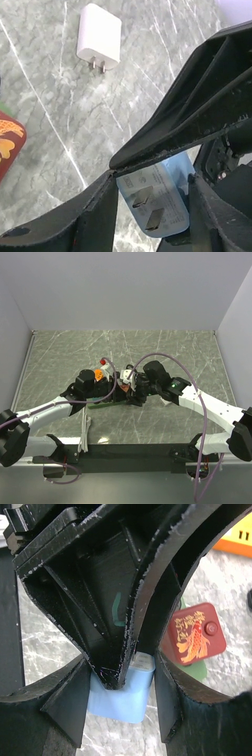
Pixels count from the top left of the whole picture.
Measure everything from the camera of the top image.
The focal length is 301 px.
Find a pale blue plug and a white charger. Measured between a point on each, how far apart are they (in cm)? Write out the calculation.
Pale blue plug: pixel (158, 204), depth ≈ 14.2 cm
White charger: pixel (99, 36), depth ≈ 32.9 cm
Difference across the image ≈ 16.3 cm
Depth difference = 32.9 − 14.2 = 18.7 cm
Total distance = √(difference across the image² + depth difference²) = √(16.3² + 18.7²) = 24.8 cm
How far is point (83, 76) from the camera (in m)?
0.332
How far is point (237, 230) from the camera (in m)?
0.079
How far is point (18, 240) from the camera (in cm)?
6.5
